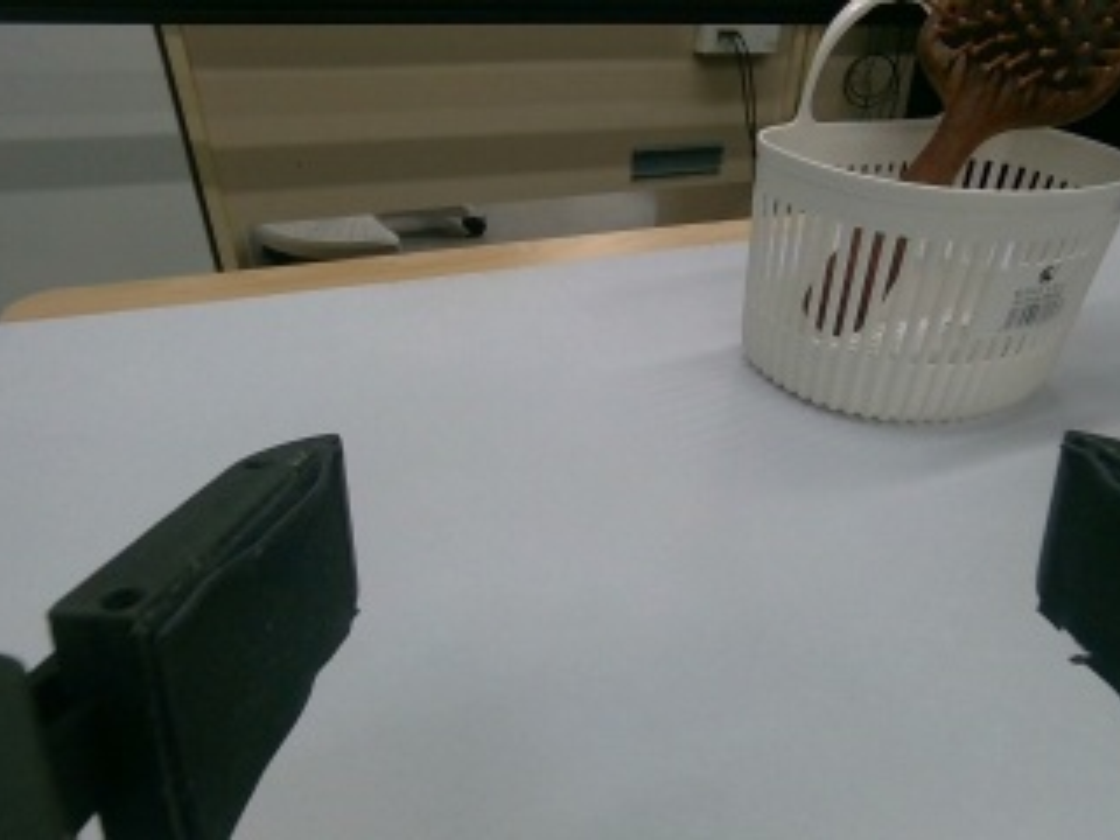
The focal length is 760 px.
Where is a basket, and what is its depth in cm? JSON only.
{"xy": [939, 281], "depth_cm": 27.8}
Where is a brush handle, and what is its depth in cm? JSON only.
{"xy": [866, 264], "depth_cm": 28.4}
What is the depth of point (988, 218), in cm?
26.3
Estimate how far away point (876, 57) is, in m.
1.61
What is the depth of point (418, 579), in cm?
23.3
